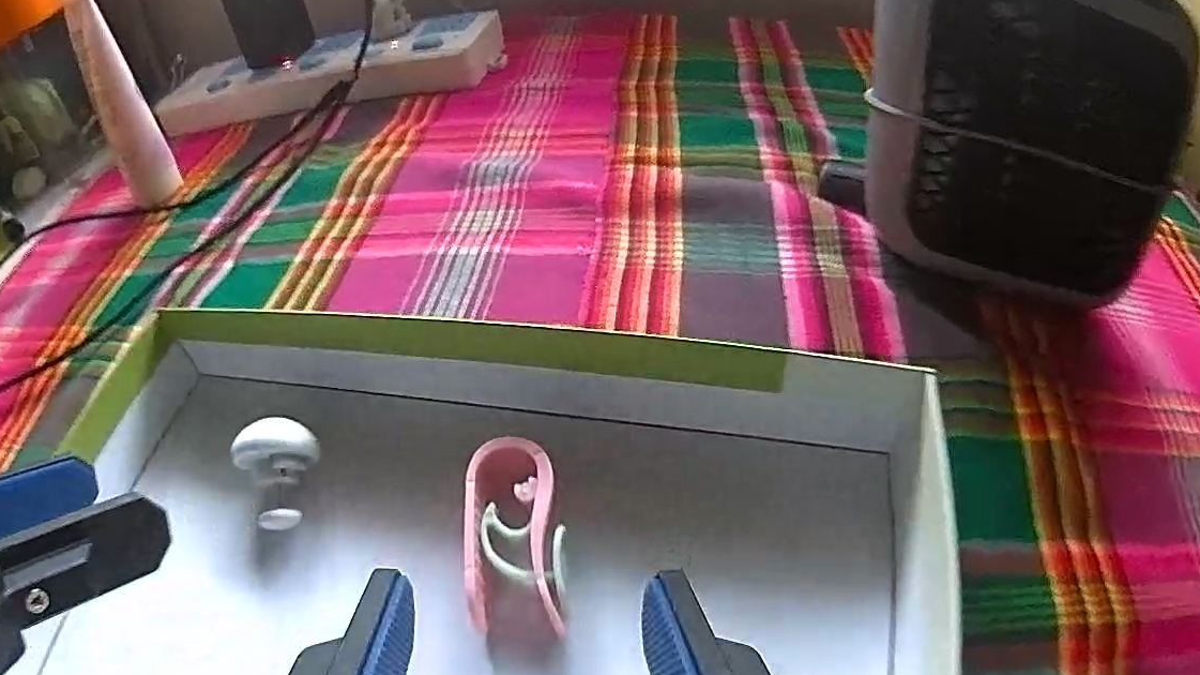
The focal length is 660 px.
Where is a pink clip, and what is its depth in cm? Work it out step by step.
Location: (512, 561)
Opposite edges: (513, 437), (515, 636)
Size in the image = √((515 - 513)² + (636 - 437)²) = 199 px
Actual size ≈ 4.9 cm
Distance from the camera = focal length × actual size / size in the image = 660 × 4.9 / 199 = 16.3 cm
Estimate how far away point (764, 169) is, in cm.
25.6
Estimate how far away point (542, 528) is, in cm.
15.0
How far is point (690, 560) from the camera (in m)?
0.156
